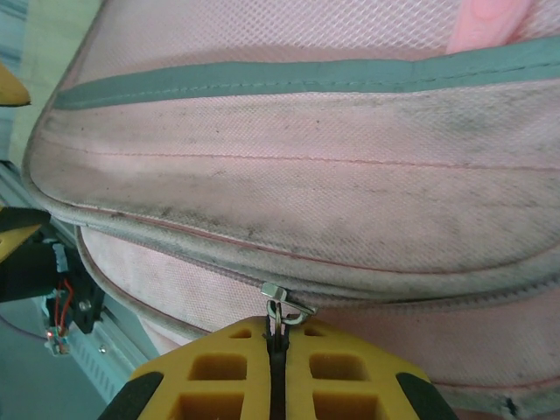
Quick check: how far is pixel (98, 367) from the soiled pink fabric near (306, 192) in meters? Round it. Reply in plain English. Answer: The real-world distance between pixel (98, 367) and the soiled pink fabric near (306, 192) is approximately 0.39 metres.
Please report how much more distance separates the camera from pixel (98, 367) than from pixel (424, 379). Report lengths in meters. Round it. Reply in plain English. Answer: Compared with pixel (424, 379), pixel (98, 367) is farther from the lens by 0.31 metres.
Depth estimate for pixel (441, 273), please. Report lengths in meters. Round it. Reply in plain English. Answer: From the viewpoint of this photo, pixel (441, 273) is 0.07 metres away.
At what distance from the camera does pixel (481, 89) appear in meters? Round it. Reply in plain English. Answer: Pixel (481, 89) has a depth from the camera of 0.07 metres.
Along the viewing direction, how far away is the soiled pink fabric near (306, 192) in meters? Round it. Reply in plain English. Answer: The soiled pink fabric near (306, 192) appears at a camera distance of 0.09 metres.
